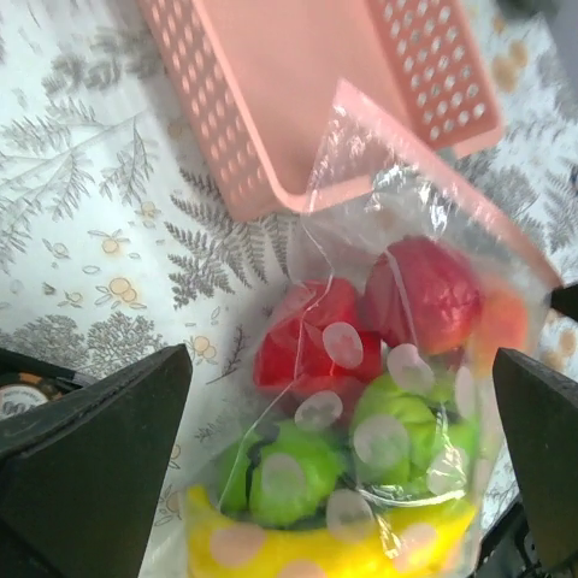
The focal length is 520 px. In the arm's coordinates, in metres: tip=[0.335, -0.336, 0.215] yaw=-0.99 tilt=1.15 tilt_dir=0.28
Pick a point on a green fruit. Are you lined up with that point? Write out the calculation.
Green fruit: at (296, 469)
Going straight down, the gripper lands at: (161, 377)
Gap right in the picture ≈ 0.028 m
Gap up in the picture ≈ -0.041 m
Picture right, in the arm's axes = (cos(yaw), sin(yaw)) = (cos(-0.99), sin(-0.99)) = (0.549, -0.836)
Picture up, in the arm's axes = (-sin(yaw), cos(yaw)) = (0.836, 0.549)
Move = gap right * picture right + gap up * picture up = 0.028 * (0.549, -0.836) + (-0.041) * (0.836, 0.549) = (-0.019, -0.046) m
New position = tip + move = (0.335, -0.336) + (-0.019, -0.046) = (0.316, -0.382) m
Length of the move = sqrt((-0.019)^2 + (-0.046)^2) = 0.050 m
Lined up (within 0.02 m)? 0.050 >= 0.02, so no
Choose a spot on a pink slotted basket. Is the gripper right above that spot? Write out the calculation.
Pink slotted basket: at (260, 54)
Going straight down, the gripper lands at: (161, 377)
Gap right in the picture ≈ 0.051 m
Gap up in the picture ≈ 0.232 m
Picture right, in the arm's axes = (cos(yaw), sin(yaw)) = (cos(-0.99), sin(-0.99)) = (0.549, -0.836)
Picture up, in the arm's axes = (-sin(yaw), cos(yaw)) = (0.836, 0.549)
Move = gap right * picture right + gap up * picture up = 0.051 * (0.549, -0.836) + 0.232 * (0.836, 0.549) = (0.222, 0.085) m
New position = tip + move = (0.335, -0.336) + (0.222, 0.085) = (0.557, -0.251) m
Length of the move = sqrt(0.222^2 + 0.085^2) = 0.238 m
Lined up (within 0.02 m)? 0.238 >= 0.02, so no
